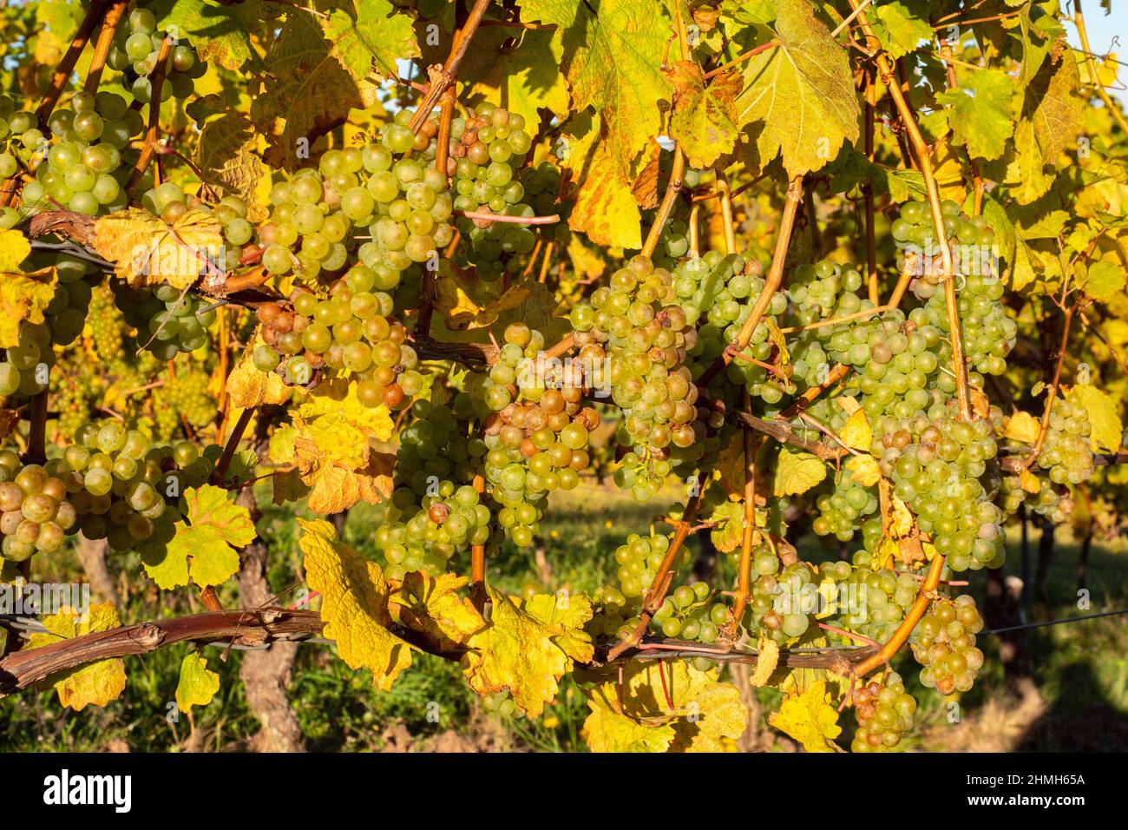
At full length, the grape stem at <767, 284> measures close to 12.9cm.
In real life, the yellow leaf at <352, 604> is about 9.6cm long.
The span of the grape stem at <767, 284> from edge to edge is 0.7cm.
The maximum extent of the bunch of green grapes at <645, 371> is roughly 12.1cm.
